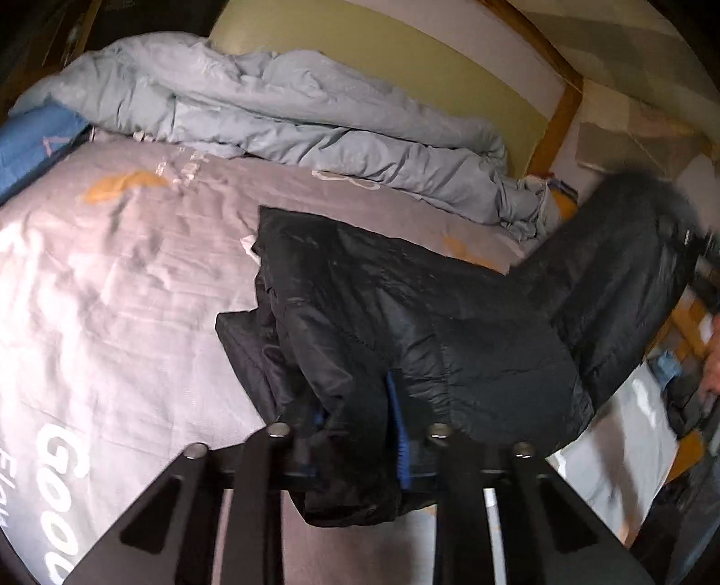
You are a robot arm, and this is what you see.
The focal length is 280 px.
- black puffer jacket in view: yes
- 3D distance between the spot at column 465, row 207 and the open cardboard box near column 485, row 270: open cardboard box not found
